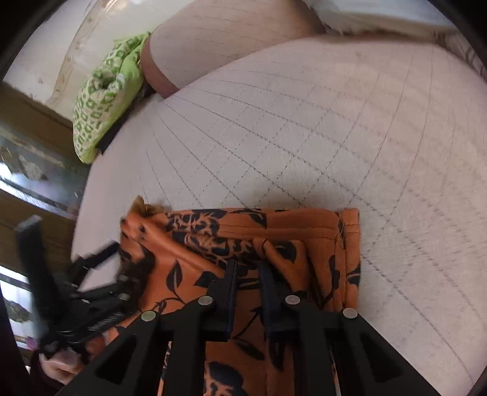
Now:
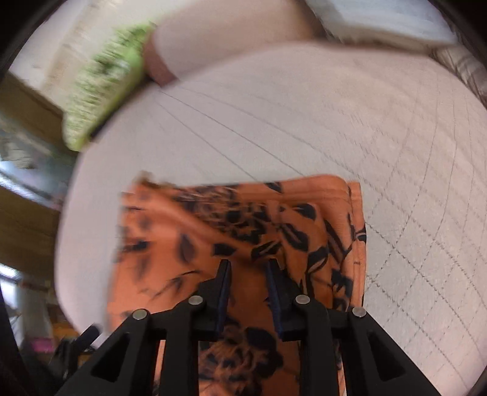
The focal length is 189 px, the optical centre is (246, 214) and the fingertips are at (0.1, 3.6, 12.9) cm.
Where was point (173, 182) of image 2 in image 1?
[166, 204]
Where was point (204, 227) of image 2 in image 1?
[194, 256]
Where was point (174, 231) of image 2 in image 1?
[165, 259]
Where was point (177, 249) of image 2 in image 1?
[168, 275]
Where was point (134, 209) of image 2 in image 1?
[126, 235]
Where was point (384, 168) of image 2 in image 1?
[392, 186]
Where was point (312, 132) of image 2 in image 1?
[308, 144]
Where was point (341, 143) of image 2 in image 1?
[341, 157]
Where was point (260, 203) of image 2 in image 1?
[246, 241]
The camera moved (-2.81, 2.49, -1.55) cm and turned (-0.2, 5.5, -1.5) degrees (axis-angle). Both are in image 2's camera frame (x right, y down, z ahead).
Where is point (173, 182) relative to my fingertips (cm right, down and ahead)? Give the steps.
In image 1: (166, 204)
Lens distortion: small
Corrected for the turn = (166, 204) rotated by (0.2, -5.5, 1.5) degrees = (144, 200)
Disparity in x = 144 - 173 = -29 px
Pixels from centre = 144 - 246 = -102 px
Depth = (focal length · move right - pixels from centre · move ahead) / disparity = (189 · (-2.81) - (-102) · (-1.55)) / (-29) = (-531.09 - 158.1) / (-29) = -689.19 / (-29) = 23.8 cm
Right of the camera ≈ -10.0 cm
Down from the camera ≈ -4.3 cm
Offset = (right, down, depth) - fingertips = (-10.0, -4.3, 23.8) - (0.1, 3.6, 12.9) = (-10.1, -7.9, 10.9) cm
Would closing now pinch that exact spot? no
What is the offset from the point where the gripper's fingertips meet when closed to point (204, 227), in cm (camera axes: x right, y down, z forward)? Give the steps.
In image 1: (194, 256)
Lens distortion: too large to triangulate
Depth ≈ 14.0 cm
Right of the camera = (x - centre x) · depth / focal length = (204 - 246) · 14.0 / 189 = -3.1 cm
Down from the camera = (y - centre y) · depth / focal length = (227 - 214) · 14.0 / 189 = 1.0 cm
Offset = (right, down, depth) - fingertips = (-3.1, 1.0, 14.0) - (0.1, 3.6, 12.9) = (-3.2, -2.6, 1.1) cm
Would closing now pinch that exact spot? no
